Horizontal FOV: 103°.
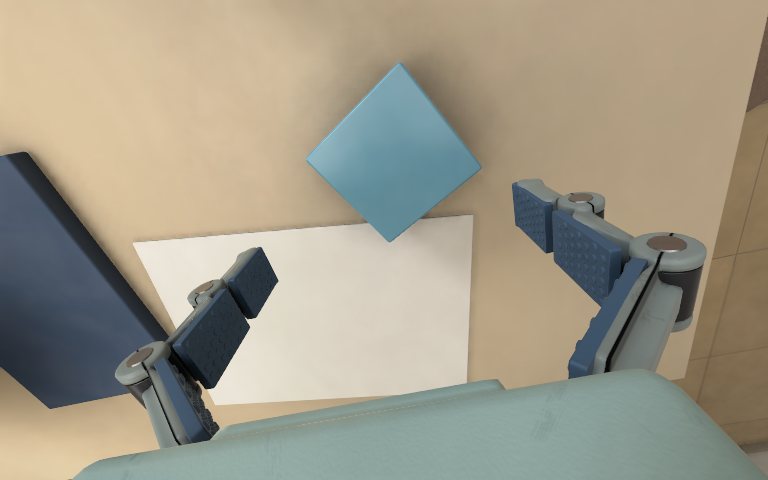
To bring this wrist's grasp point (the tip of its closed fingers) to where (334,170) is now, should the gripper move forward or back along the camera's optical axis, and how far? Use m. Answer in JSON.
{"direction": "forward", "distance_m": 0.024}

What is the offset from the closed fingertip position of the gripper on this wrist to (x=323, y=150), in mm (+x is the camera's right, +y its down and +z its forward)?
(-38, -53, 19)

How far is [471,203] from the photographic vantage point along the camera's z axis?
0.26 m

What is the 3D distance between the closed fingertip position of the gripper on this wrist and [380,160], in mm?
52

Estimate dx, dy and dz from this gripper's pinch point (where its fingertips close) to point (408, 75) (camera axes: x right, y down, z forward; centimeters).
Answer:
(1.2, -8.9, 0.0)

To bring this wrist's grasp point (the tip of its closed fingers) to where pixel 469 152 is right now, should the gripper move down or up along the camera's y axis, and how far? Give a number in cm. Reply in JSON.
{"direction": "up", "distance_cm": 5.1}

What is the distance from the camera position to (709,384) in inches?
58.16

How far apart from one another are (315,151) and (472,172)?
0.325 ft

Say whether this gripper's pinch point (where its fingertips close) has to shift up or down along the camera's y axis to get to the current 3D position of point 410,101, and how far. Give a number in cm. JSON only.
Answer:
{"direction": "up", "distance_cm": 7.7}

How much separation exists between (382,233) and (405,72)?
0.10 metres

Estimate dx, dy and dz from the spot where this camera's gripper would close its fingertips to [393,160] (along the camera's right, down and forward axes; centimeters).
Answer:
(0.5, -4.7, 2.1)

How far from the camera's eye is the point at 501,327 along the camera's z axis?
316 millimetres

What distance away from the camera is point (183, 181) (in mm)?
249

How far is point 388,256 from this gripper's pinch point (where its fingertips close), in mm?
107

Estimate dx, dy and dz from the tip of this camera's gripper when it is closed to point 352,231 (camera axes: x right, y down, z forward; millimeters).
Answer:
(-28, -5, 95)

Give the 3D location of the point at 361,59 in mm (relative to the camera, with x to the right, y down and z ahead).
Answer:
(-15, -124, 211)

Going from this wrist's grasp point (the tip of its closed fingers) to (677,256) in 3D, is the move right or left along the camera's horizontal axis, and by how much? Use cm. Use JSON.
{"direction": "right", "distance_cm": 7.5}

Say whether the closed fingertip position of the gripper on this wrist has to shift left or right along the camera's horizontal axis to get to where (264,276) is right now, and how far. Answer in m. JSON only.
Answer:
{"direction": "left", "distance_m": 0.067}

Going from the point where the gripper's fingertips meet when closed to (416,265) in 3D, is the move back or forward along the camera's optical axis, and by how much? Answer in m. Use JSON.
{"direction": "forward", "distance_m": 0.109}

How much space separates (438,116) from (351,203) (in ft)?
0.25
